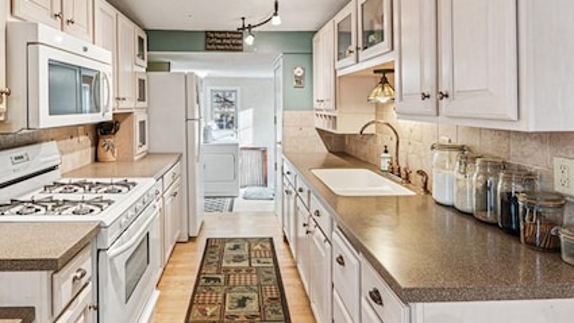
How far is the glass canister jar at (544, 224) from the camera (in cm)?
124.8
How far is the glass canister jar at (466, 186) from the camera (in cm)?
168.7
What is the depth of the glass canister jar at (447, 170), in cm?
183.9
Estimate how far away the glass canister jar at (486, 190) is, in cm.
154.1
